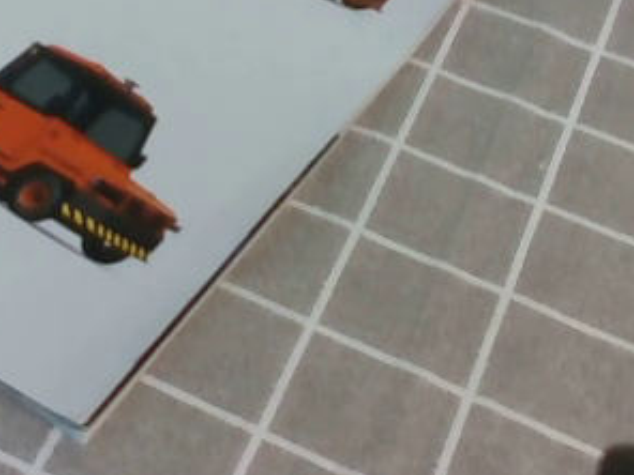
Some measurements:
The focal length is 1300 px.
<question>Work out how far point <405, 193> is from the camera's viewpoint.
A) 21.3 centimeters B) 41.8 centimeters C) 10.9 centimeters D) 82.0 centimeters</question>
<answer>B</answer>
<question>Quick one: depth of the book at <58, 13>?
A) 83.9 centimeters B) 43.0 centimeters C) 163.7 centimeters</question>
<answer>B</answer>
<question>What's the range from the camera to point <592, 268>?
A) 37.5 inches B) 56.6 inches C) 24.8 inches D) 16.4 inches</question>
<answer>D</answer>
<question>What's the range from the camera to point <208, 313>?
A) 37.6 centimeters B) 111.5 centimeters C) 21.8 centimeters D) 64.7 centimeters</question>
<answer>A</answer>
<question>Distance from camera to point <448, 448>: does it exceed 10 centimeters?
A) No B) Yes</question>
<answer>B</answer>
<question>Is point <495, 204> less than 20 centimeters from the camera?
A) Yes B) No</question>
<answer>B</answer>
